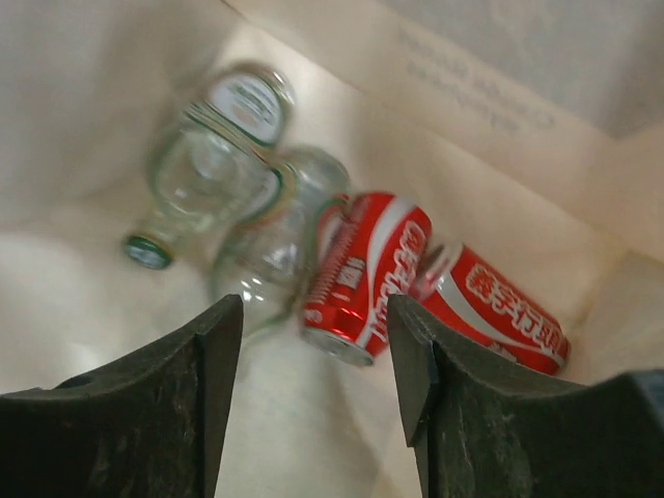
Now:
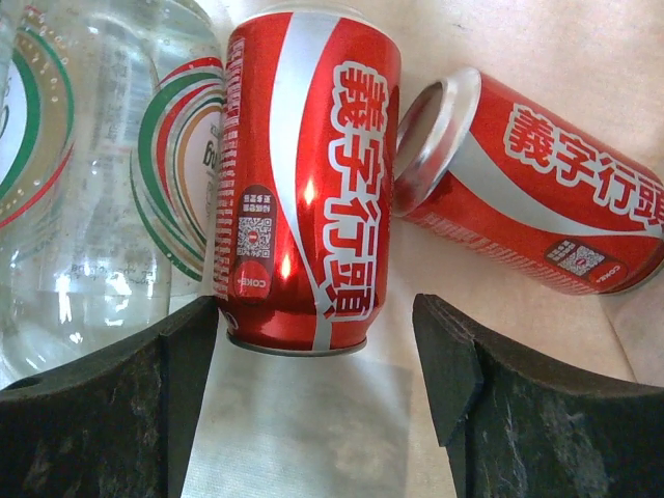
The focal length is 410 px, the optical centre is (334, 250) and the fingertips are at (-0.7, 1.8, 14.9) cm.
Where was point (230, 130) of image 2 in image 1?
[350, 229]
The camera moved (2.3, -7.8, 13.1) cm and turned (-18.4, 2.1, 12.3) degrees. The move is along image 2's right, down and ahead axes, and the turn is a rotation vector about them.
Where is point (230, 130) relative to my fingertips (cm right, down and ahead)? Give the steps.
Match in image 1: (350, 229)
Lens distortion: small
Without the rotation = (350, 229) rotated by (18.4, -2.1, -12.3) degrees = (315, 89)
Parallax in x = 315 - 230 = 85 px
Pixels from centre = 315 - 334 = -19 px
Depth = (focal length × move right - pixels from centre × move ahead) / parallax = (410 × 2.3 - (-19) × 13.1) / 85 = (943 - (-248.9)) / 85 = 1191.9 / 85 = 14.0 cm
Right of the camera = (x - centre x) × depth / focal length = (230 - 334) × 14.0 / 410 = -3.6 cm
Down from the camera = (y - centre y) × depth / focal length = (130 - 250) × 14.0 / 410 = -4.1 cm
Offset = (right, down, depth) - fingertips = (-3.6, -4.1, 14.0) - (-0.7, 1.8, 14.9) = (-2.9, -5.9, -0.9) cm
Between the fingers? no
